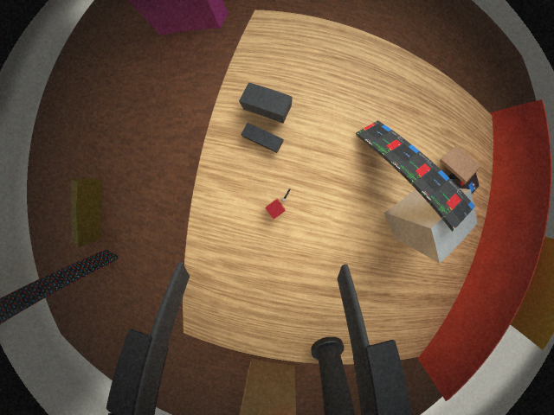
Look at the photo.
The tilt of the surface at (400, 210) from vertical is 0 degrees.
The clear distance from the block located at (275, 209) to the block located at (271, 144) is 8.7 cm.
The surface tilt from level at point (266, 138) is 0 degrees.
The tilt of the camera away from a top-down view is 8 degrees.
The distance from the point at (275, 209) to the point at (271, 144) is 12.0 cm.
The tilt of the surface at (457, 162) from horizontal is 45 degrees.
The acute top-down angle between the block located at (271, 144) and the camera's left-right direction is 27 degrees.
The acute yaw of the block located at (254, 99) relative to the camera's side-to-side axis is 23 degrees.
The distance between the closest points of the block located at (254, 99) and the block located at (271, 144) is 2.8 cm.
